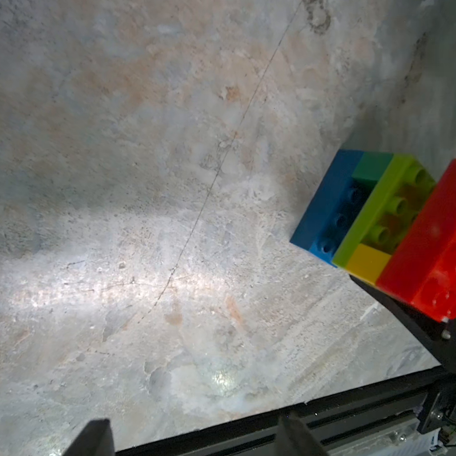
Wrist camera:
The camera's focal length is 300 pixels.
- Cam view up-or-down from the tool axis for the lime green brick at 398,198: Up.
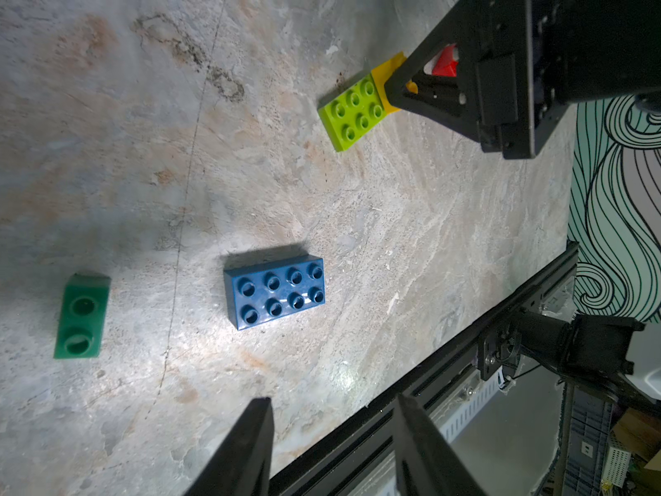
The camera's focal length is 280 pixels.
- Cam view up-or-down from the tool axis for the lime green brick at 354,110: Up.
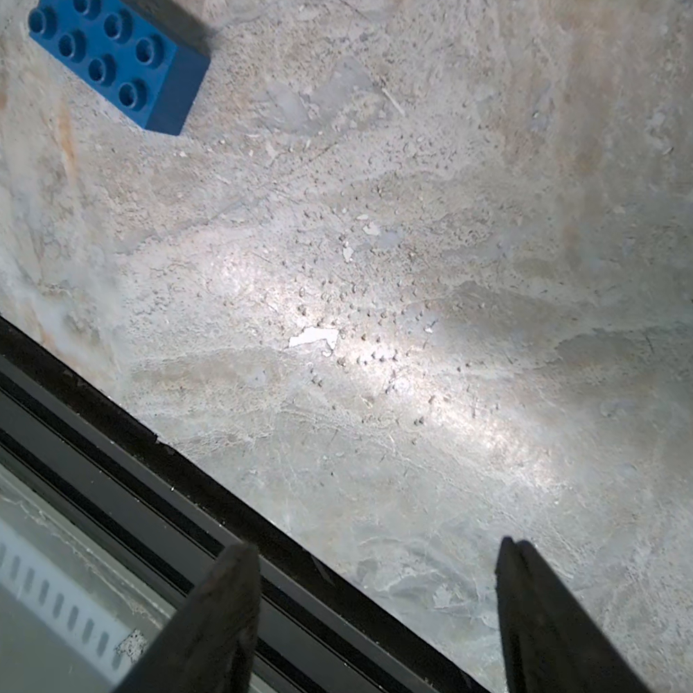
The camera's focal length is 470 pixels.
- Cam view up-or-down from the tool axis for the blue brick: Up.
